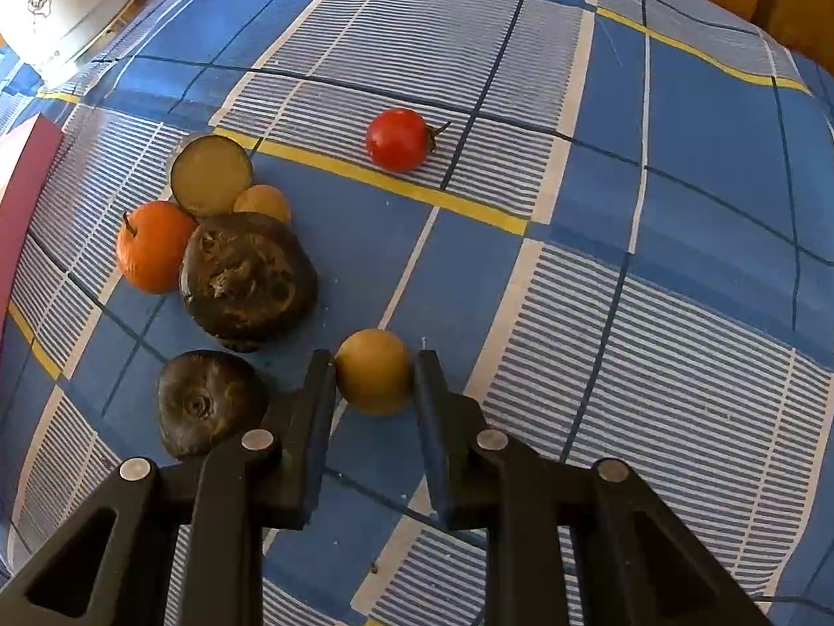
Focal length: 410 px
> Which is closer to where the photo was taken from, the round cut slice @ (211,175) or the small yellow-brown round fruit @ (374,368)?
small yellow-brown round fruit
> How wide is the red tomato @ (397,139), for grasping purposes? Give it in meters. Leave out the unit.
0.027
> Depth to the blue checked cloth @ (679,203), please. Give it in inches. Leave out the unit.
5.2
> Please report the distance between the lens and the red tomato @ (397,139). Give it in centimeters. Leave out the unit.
15.2
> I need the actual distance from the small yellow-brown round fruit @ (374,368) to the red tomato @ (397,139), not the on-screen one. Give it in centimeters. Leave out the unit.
8.6
